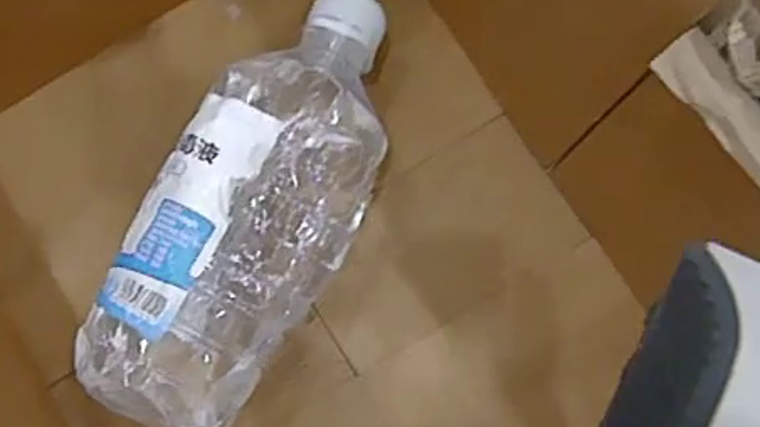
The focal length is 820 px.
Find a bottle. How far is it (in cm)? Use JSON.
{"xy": [249, 214], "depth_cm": 29.5}
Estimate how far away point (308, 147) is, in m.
0.301
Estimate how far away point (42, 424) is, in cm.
31.0
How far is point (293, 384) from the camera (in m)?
0.331
